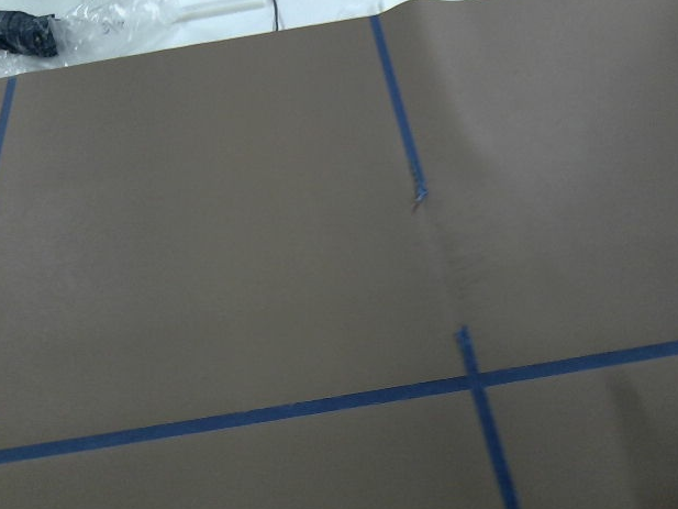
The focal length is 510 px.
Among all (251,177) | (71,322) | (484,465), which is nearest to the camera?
(484,465)

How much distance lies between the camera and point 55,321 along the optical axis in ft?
1.384

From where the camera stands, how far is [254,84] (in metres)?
0.520

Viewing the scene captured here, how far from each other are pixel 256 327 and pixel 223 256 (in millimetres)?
71

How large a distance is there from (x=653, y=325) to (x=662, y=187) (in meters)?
0.126

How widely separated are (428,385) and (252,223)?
0.200 m

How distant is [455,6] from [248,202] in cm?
31.0

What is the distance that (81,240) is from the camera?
0.455m

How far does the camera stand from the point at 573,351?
0.371 meters

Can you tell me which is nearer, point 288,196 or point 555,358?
point 555,358

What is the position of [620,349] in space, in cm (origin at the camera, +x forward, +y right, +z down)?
(36.9, 20.4, 6.8)

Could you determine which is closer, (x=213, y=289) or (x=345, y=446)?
(x=345, y=446)

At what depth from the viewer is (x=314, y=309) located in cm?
40.5

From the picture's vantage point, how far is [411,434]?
357mm

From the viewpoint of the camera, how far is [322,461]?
0.355 m

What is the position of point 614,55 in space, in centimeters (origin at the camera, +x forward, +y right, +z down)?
(49.2, 26.7, -19.3)

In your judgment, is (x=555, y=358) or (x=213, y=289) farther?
(x=213, y=289)

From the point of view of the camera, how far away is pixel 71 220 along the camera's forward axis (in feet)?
1.527

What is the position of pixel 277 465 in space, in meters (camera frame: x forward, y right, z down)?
(0.356, -0.043, 0.147)

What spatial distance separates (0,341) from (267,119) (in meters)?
0.301

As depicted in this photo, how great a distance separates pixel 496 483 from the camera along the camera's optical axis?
0.338 metres

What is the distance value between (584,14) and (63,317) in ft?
1.876

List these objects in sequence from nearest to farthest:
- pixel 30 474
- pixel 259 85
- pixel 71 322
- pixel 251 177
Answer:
pixel 30 474, pixel 71 322, pixel 251 177, pixel 259 85
